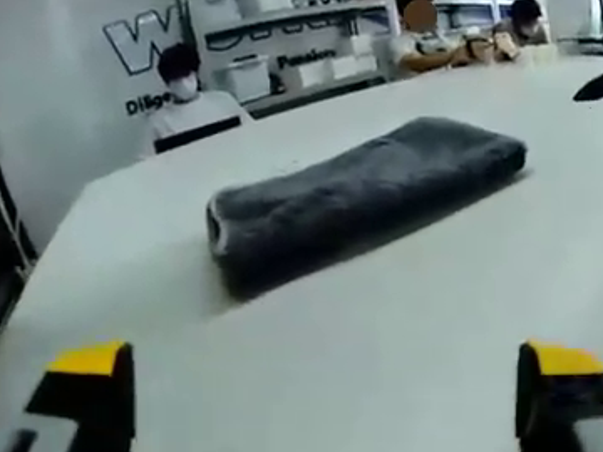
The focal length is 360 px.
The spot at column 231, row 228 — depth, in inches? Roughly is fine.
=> 13 in
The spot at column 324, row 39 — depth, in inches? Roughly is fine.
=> 105 in
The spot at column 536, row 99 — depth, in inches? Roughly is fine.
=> 26 in
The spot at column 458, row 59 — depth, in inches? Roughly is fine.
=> 58 in
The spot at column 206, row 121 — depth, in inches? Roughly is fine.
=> 62 in
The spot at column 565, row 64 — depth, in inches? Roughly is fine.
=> 44 in
